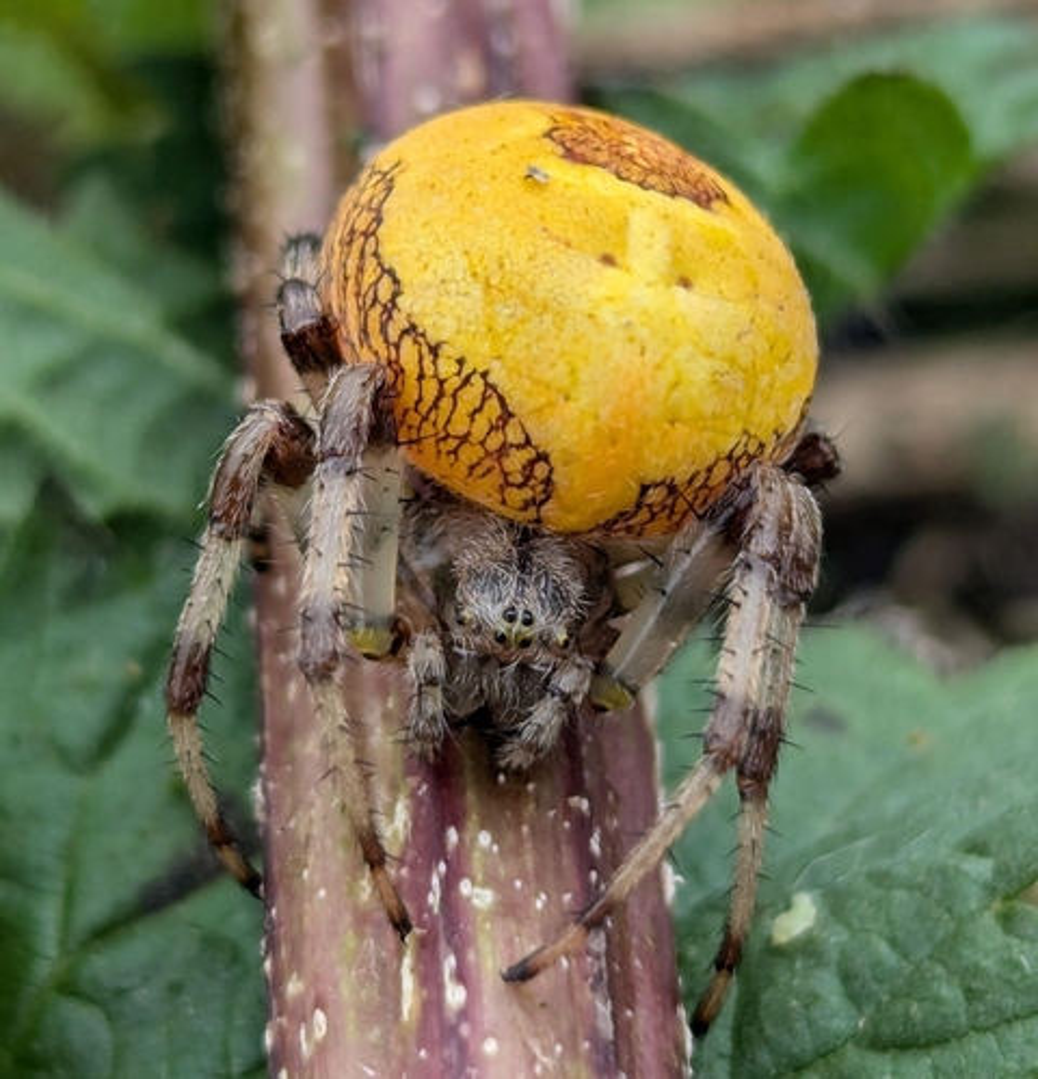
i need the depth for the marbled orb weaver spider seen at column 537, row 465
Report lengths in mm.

About 57 mm.

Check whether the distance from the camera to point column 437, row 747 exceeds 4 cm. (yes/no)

Yes.

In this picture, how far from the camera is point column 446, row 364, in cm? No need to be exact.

About 6 cm.

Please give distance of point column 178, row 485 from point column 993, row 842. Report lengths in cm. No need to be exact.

About 3 cm.

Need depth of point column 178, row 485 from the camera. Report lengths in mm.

About 74 mm.

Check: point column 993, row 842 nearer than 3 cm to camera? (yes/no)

No.

